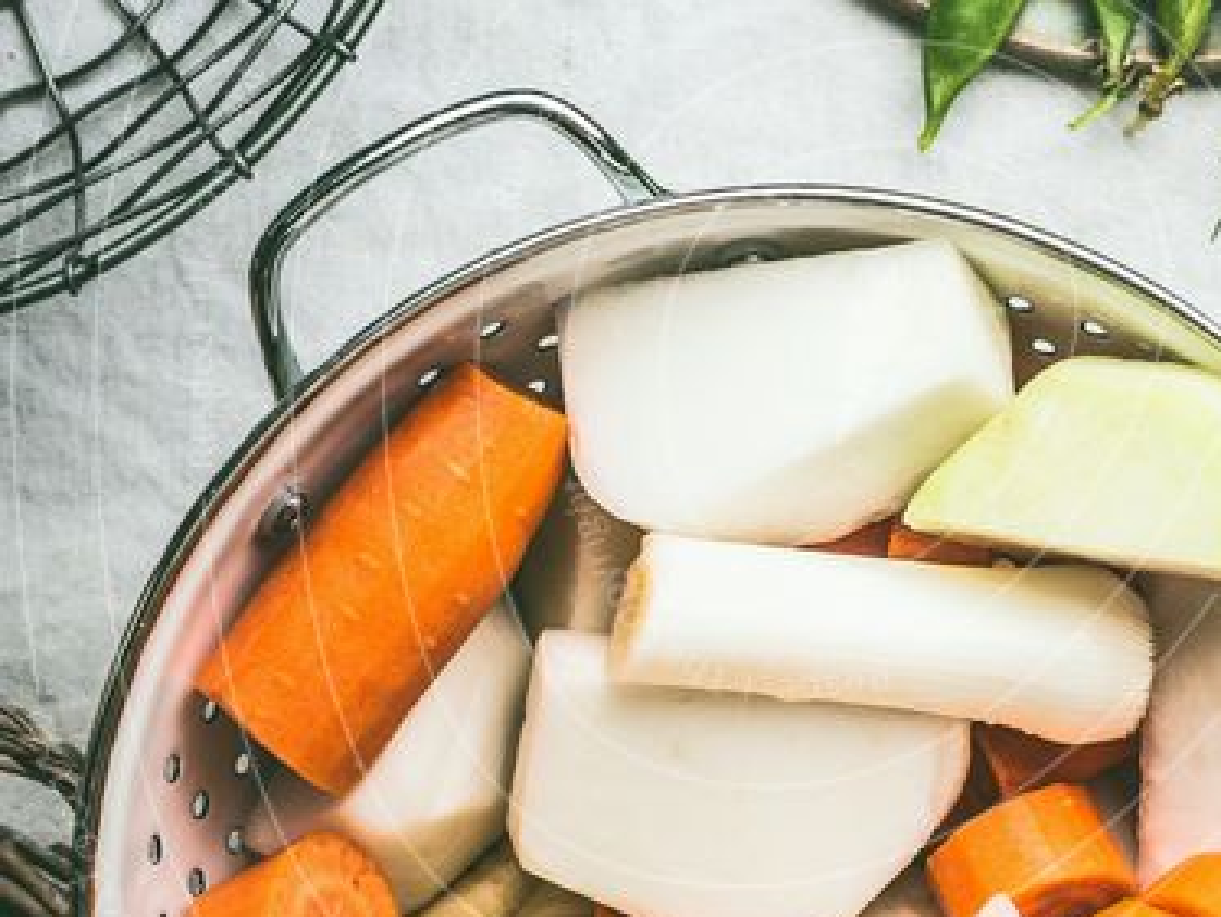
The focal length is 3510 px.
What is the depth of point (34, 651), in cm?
67.5
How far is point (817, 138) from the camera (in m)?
0.677
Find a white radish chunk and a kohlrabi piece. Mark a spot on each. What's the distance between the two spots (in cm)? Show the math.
White radish chunk: at (886, 637), depth ≈ 59.9 cm
Kohlrabi piece: at (781, 389), depth ≈ 60.5 cm
Offset across the image ≈ 4.6 cm
Depth offset = 60.5 - 59.9 = 0.6 cm
Distance = √(offset across the image² + depth offset²) = √(4.6² + 0.6²) = 4.6 cm
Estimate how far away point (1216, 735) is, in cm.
61.3
